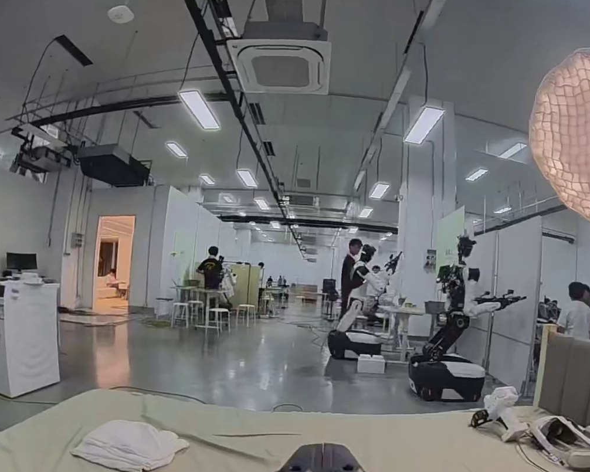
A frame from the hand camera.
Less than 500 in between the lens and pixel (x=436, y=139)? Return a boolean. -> true
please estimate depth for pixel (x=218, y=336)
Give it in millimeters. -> 5302 mm
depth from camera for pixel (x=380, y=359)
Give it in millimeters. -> 3517 mm
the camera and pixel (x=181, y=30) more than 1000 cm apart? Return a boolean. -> false
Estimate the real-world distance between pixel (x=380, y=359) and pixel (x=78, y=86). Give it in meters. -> 8.327 m
